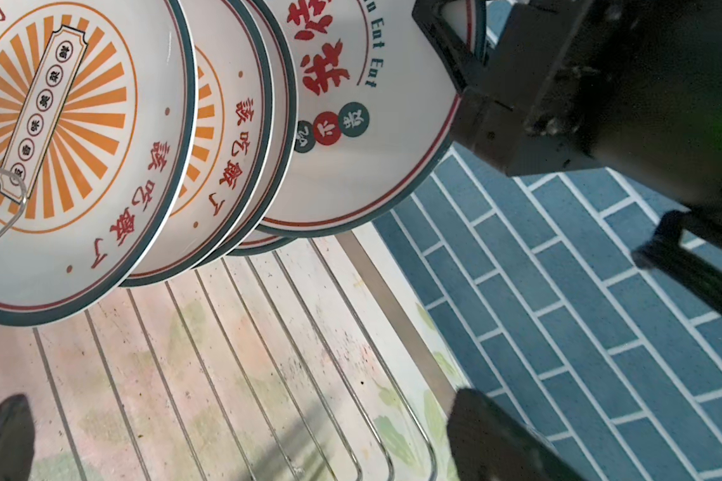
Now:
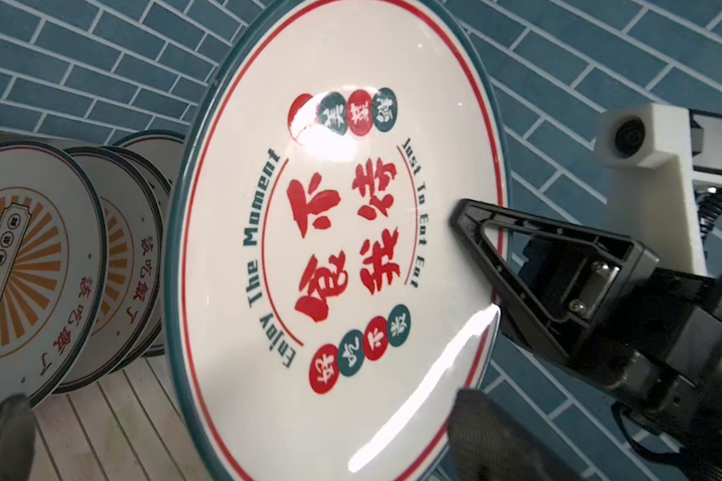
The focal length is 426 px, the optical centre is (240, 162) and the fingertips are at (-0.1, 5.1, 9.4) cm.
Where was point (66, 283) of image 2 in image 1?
[132, 147]
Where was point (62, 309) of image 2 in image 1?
[125, 182]
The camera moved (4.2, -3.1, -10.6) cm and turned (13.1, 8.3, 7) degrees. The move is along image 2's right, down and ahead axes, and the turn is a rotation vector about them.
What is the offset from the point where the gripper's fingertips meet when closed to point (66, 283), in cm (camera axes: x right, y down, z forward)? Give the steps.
Match in image 1: (132, 147)
Lens distortion: small, but non-square pixels can throw off triangulation
Estimated depth ~ 29.0 cm
Right of the camera ~ -11.8 cm
Down from the camera ~ 7.6 cm
From the fingertips = (right, down, depth) - fingertips = (-11.8, 7.6, 29.0) - (-0.1, 5.1, 9.4) = (-11.7, 2.5, 19.6) cm
Would the fingertips close on that exact spot? no
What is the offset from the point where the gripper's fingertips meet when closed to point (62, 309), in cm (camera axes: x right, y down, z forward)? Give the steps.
Match in image 1: (125, 182)
Lens distortion: small
Without the rotation = (125, 182) rotated by (-13.1, -8.3, -7) degrees = (59, 306)
Parallax in x = 59 - 62 = -3 px, too small to triangulate
Estimated depth ~ 28.4 cm
Right of the camera ~ -11.8 cm
Down from the camera ~ 9.1 cm
From the fingertips = (right, down, depth) - fingertips = (-11.8, 9.1, 28.4) - (-0.1, 5.1, 9.4) = (-11.7, 4.0, 19.0) cm
Would the fingertips close on that exact spot? no
